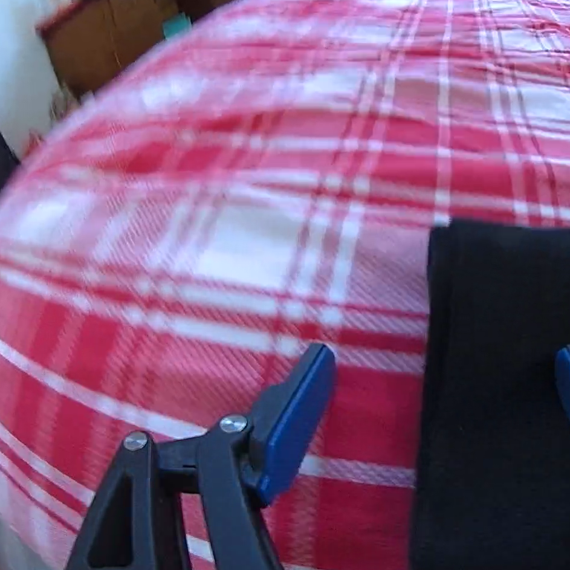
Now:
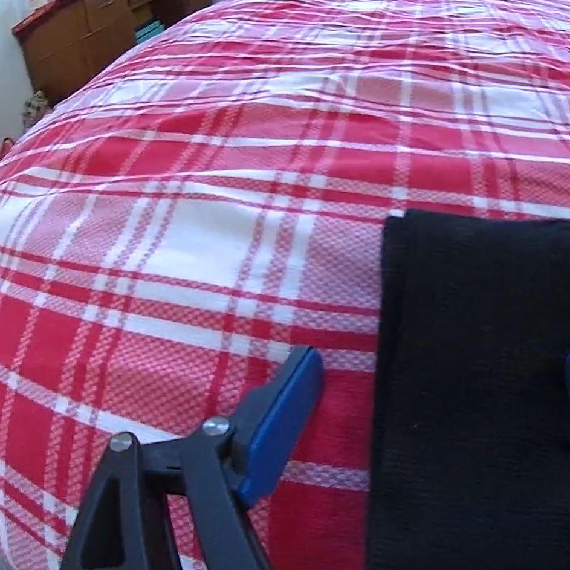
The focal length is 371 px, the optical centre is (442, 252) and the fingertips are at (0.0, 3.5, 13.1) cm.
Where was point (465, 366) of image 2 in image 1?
[507, 372]
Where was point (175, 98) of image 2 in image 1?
[212, 98]
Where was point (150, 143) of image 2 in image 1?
[189, 144]
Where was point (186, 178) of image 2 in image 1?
[228, 181]
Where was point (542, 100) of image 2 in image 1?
out of view
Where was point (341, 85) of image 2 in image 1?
[379, 85]
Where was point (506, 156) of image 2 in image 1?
[545, 159]
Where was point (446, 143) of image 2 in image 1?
[486, 145]
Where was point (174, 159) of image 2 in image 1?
[215, 161]
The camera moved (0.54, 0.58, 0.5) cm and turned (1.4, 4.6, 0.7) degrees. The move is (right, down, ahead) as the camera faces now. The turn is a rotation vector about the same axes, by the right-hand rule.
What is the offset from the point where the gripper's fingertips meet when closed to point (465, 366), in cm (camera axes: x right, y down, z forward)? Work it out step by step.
Same point in image 1: (507, 372)
Lens distortion: too large to triangulate
Estimated depth ≈ 10.8 cm
Right of the camera ≈ 0.7 cm
Down from the camera ≈ 3.5 cm
From the fingertips = (right, down, depth) - fingertips = (0.7, 3.5, 10.8) - (0.0, 3.5, 13.1) = (0.7, 0.0, -2.3) cm
If I closed now, would that point be between the fingertips? yes
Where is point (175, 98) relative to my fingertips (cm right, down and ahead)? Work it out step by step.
Same point in image 1: (212, 98)
Lens distortion: too large to triangulate
Estimated depth ≈ 20.4 cm
Right of the camera ≈ -19.8 cm
Down from the camera ≈ -11.4 cm
From the fingertips = (right, down, depth) - fingertips = (-19.8, -11.4, 20.4) - (0.0, 3.5, 13.1) = (-19.8, -14.9, 7.3) cm
If I closed now, would that point be between the fingertips? no
